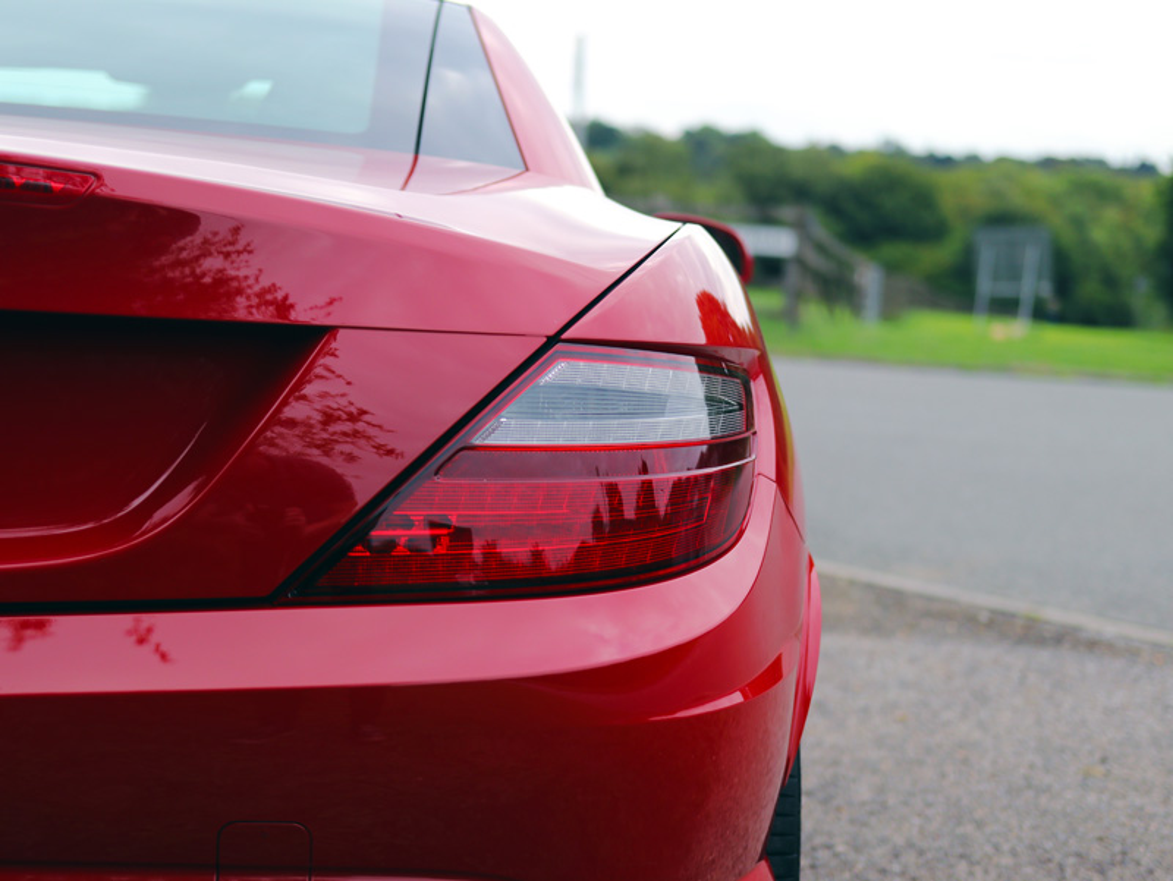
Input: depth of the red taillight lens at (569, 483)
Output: I'd say 54.7 inches.
